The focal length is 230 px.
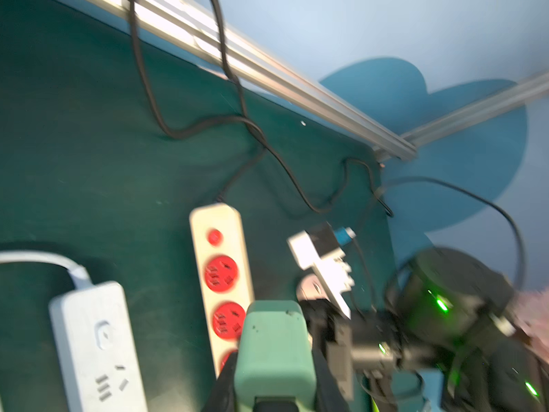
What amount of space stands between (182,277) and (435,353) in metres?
0.265

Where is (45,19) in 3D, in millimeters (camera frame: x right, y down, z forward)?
(-215, -164, 230)

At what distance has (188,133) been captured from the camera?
300mm

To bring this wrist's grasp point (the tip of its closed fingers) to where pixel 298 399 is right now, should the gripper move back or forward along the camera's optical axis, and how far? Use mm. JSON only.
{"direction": "back", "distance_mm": 19}

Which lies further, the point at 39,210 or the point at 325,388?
the point at 39,210

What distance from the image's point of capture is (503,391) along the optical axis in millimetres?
166

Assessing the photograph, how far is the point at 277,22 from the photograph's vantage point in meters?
0.300

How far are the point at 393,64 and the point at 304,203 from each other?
261 mm

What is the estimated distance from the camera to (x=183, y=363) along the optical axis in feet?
0.775

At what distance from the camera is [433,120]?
1.984 feet

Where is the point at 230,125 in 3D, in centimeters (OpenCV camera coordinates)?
(-6.7, -10.9, 35.1)

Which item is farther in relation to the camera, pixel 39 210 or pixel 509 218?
pixel 509 218

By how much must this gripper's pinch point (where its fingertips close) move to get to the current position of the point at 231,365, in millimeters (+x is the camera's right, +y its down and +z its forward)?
(-15, -4, -12)

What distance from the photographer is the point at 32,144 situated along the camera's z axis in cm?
20.1

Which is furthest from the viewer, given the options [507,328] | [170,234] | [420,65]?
[420,65]

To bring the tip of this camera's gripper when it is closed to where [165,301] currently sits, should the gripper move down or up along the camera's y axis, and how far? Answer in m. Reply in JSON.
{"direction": "down", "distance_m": 0.038}

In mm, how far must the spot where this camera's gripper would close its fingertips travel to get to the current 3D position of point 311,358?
21

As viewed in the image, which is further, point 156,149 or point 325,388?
point 156,149

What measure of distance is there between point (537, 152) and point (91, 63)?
810 millimetres

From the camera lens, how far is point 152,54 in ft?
0.960

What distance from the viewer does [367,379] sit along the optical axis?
457mm

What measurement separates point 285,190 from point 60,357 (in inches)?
12.88

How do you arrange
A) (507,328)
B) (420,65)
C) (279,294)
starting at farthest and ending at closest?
(420,65) > (279,294) > (507,328)

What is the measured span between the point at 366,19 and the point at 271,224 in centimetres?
28.6

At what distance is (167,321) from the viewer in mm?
236

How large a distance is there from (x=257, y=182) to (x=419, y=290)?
0.817 feet

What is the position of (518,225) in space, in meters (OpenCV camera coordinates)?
(0.562, 0.042, 0.533)
